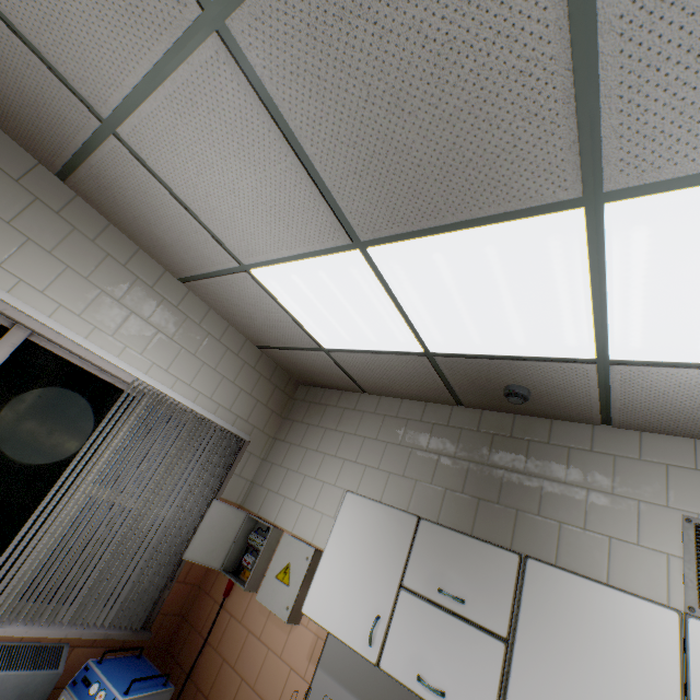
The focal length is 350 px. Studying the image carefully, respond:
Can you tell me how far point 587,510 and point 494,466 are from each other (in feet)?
1.95

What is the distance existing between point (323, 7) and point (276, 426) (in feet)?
11.7

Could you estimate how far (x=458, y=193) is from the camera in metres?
1.35

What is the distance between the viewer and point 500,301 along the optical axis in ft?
5.77

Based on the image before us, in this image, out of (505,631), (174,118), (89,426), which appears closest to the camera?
(174,118)

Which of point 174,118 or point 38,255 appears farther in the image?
point 38,255

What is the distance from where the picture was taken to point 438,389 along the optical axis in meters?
2.89

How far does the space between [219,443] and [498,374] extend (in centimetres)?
257

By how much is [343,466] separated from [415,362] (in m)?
1.28

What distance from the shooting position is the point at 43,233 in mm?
2363

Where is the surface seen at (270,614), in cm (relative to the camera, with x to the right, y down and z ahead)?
(-63, 211, 279)

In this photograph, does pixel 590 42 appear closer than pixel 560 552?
Yes

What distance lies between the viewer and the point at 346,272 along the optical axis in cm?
204

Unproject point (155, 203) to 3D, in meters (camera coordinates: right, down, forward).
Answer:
(-1.22, -0.92, 2.20)

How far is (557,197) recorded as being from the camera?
1.23m

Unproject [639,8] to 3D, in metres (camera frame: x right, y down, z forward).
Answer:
(0.66, -0.78, 0.80)

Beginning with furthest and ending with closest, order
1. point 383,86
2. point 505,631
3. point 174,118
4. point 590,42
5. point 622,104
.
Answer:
point 505,631 → point 174,118 → point 383,86 → point 622,104 → point 590,42

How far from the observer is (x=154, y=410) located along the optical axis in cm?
287

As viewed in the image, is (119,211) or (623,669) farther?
(119,211)

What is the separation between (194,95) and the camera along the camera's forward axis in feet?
4.74

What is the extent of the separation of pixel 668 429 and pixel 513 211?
182 centimetres

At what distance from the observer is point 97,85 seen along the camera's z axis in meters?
1.59

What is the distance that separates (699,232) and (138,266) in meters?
3.32
